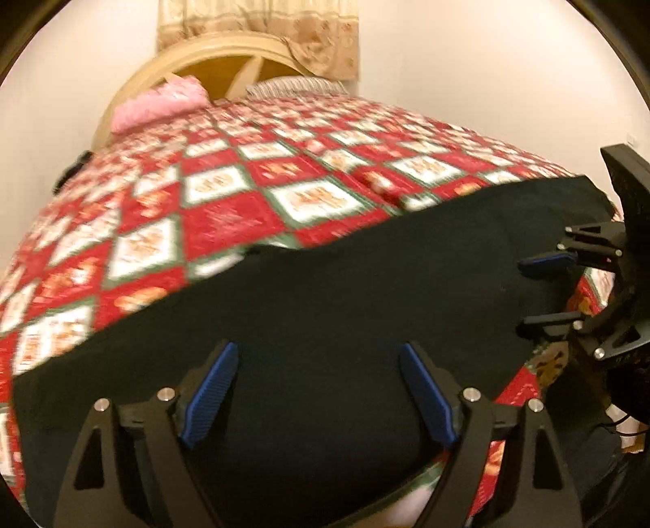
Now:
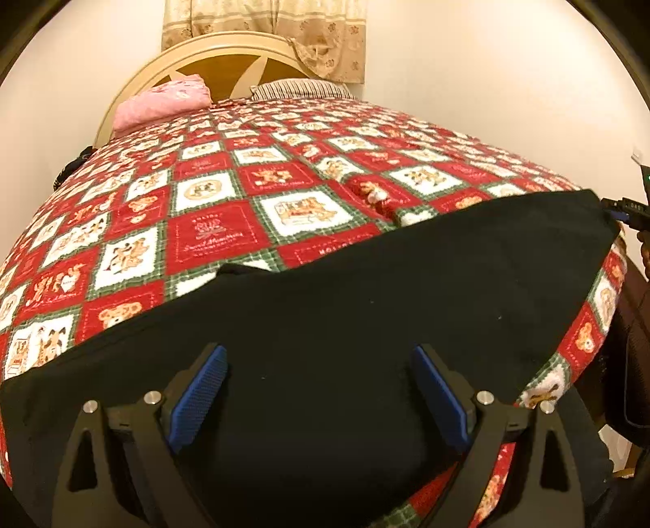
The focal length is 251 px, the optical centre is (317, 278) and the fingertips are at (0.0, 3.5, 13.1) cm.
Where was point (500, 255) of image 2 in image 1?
[499, 235]
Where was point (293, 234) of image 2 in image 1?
[306, 220]
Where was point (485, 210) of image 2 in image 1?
[484, 195]
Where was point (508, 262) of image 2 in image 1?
[507, 241]
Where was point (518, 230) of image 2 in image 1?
[515, 212]
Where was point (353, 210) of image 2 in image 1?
[360, 196]
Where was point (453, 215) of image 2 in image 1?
[453, 200]
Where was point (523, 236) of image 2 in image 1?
[520, 218]
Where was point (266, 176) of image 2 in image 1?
[273, 169]
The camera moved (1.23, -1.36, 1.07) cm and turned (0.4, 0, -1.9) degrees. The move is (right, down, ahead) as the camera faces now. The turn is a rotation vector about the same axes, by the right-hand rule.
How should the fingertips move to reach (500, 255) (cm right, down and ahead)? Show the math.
Same point in image 1: (499, 235)
Lens distortion: too large to triangulate
Estimated depth ≈ 16.2 cm
Right of the camera ≈ 14.8 cm
Down from the camera ≈ -1.8 cm
Offset = (right, down, depth) - fingertips = (14.8, -1.8, 16.2) - (0.0, 3.5, 13.1) = (14.8, -5.3, 3.1) cm
Would the fingertips close on that exact spot? no
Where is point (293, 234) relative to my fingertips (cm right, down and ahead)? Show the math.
Same point in image 1: (306, 220)
Lens distortion: small
Without the rotation = (306, 220) rotated by (-0.4, 0, 1.9) degrees = (308, 222)
Disparity in x = 308 - 293 = 15 px
Pixels from centre = 308 - 317 = -9 px
Depth = (focal length × move right - pixels from centre × move ahead) / disparity = (251 × 1.23 - (-9) × 1.07) / 15 = (308.73 - (-9.63)) / 15 = 318.36 / 15 = 21.2 cm
Right of the camera = (x - centre x) × depth / focal length = (293 - 317) × 21.2 / 251 = -2.0 cm
Down from the camera = (y - centre y) × depth / focal length = (234 - 278) × 21.2 / 251 = -3.7 cm
Offset = (right, down, depth) - fingertips = (-2.0, -3.7, 21.2) - (0.0, 3.5, 13.1) = (-2.0, -7.2, 8.1) cm
Would the fingertips close on that exact spot? no
